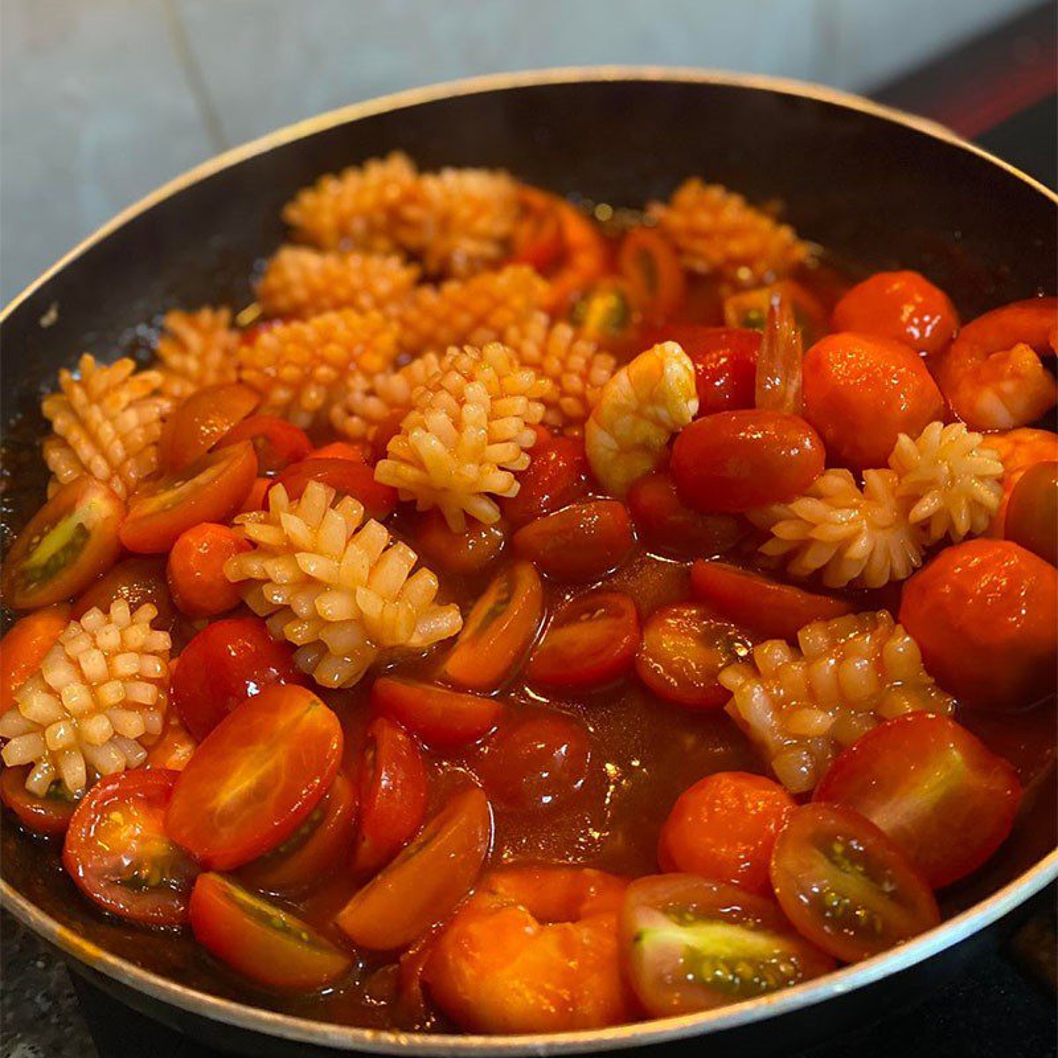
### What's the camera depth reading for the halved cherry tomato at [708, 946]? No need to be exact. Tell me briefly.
Somewhere near 303 millimetres.

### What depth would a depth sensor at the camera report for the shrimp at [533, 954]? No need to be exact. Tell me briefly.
311 millimetres from the camera.

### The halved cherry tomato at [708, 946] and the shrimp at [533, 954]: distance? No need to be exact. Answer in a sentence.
I get 31 millimetres.

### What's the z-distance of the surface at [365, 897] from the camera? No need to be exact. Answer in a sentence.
That's 327 millimetres.

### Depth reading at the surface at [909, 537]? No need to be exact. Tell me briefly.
356 millimetres from the camera.

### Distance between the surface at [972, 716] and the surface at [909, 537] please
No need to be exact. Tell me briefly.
approx 37 millimetres

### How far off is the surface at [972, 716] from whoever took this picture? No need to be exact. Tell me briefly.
Maybe 345 millimetres.

